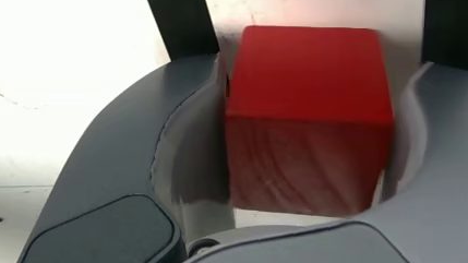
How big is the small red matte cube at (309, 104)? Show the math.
Real size ≈ 5.4 cm
Edge pixels: (306, 213), (312, 27)
Apparent size = √((312 − 306)² + (213 − 27)²) = 186 px
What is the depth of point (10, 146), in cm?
19.3
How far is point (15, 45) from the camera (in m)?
0.152
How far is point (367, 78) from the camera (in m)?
0.109
